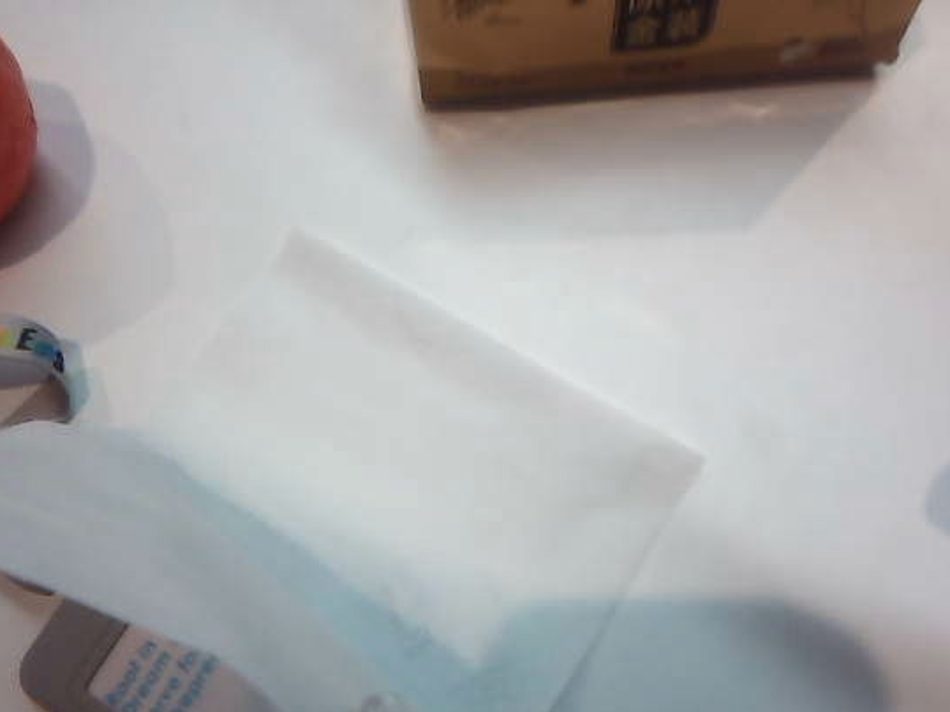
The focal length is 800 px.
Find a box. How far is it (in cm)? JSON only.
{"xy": [482, 48], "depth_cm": 22.1}
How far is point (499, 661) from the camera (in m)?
0.195
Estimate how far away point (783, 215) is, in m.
0.222
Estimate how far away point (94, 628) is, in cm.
20.9
